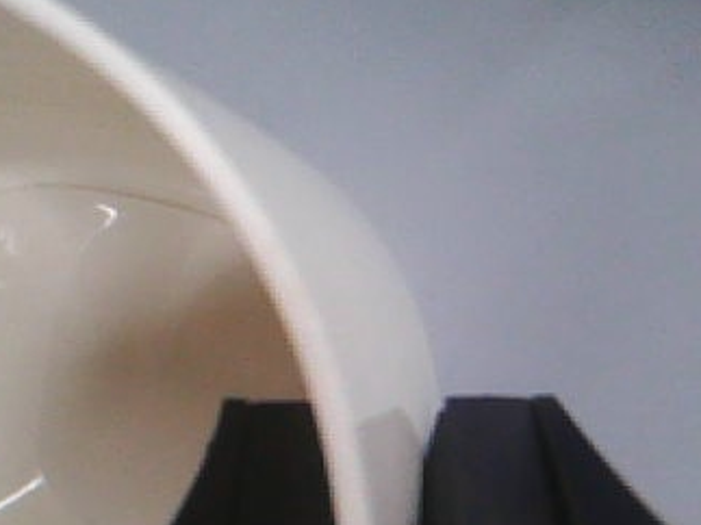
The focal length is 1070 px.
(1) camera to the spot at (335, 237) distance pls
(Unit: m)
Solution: 0.15 metres
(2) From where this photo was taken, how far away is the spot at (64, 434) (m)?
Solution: 0.19 metres
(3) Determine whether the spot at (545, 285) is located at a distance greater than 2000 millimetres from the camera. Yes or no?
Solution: No
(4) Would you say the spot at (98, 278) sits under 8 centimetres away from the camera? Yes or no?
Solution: No
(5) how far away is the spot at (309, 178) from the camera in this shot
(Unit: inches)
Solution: 6 inches
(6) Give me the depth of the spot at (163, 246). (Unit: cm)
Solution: 19 centimetres
